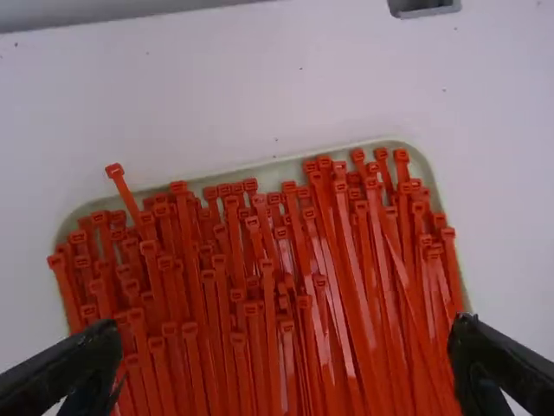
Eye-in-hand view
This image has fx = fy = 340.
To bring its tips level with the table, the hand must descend 13.2 cm.
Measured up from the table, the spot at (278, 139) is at 0.0 cm.
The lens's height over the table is 23.1 cm.
